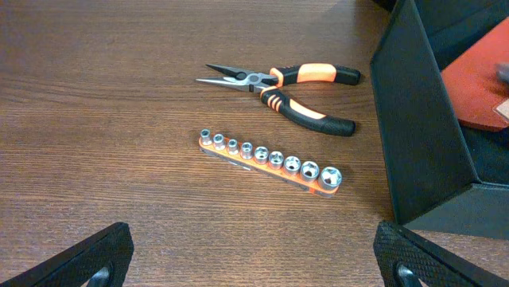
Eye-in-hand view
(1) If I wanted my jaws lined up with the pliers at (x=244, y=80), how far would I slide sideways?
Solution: 1cm left
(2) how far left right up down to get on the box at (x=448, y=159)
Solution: 11cm right / 0cm up
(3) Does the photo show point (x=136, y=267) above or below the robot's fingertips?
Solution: below
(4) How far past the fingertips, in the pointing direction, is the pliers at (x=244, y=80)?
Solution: 19cm
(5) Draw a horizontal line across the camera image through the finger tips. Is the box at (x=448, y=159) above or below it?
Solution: above
